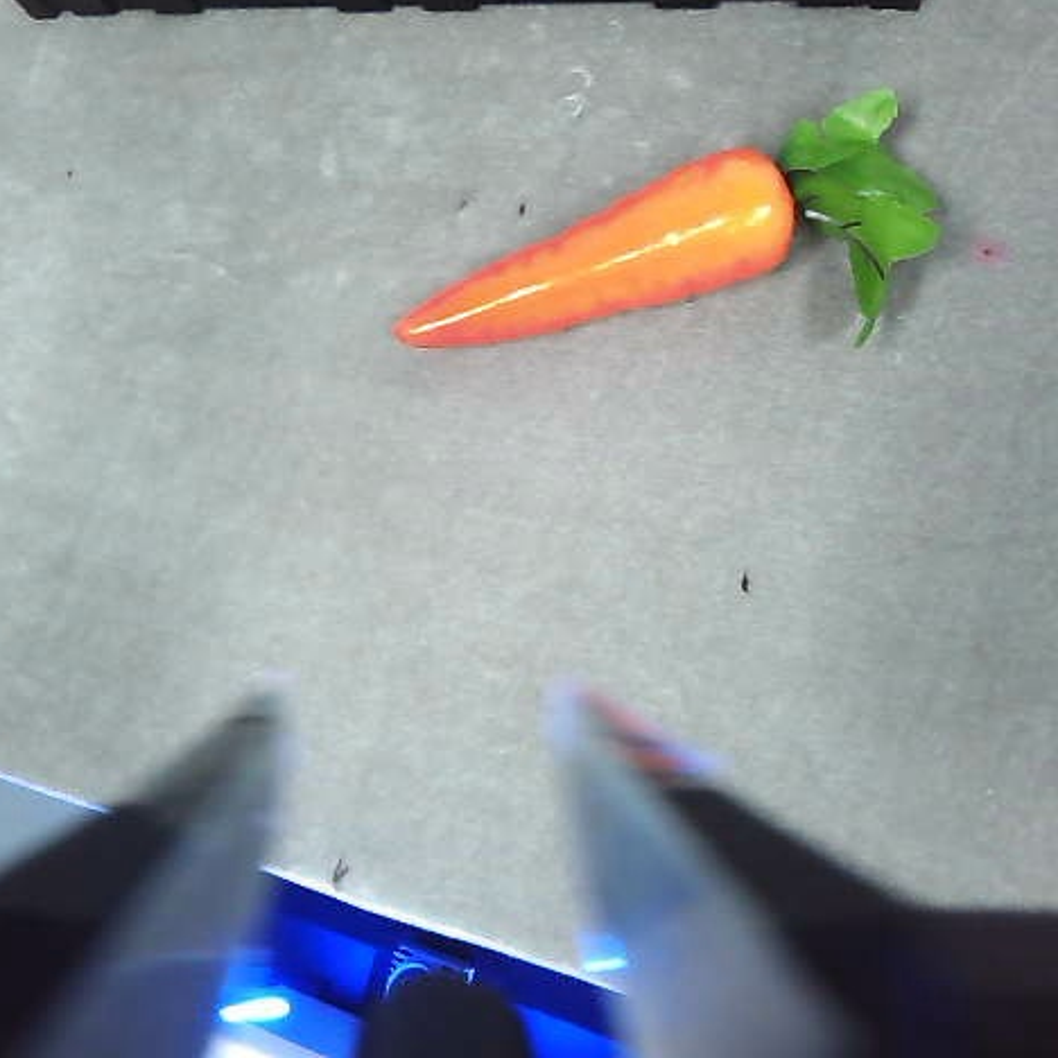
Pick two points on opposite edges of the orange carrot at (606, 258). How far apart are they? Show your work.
Real span ≈ 13.8 cm
Edge pixels: (395, 332), (790, 195)
Span in the image = √((790 − 395)² + (332 − 195)²) = 418 px
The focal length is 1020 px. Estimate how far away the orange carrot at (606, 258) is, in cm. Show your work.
Distance from the camera = focal length × real span / span in the image = 1020 × 13.8 / 418 = 33.7 cm
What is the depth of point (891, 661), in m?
0.31
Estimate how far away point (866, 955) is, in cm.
6.1
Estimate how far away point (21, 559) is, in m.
0.41
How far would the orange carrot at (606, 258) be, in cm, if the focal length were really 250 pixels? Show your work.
Distance from the camera = focal length × real span / span in the image = 250 × 13.8 / 418 = 8.3 cm
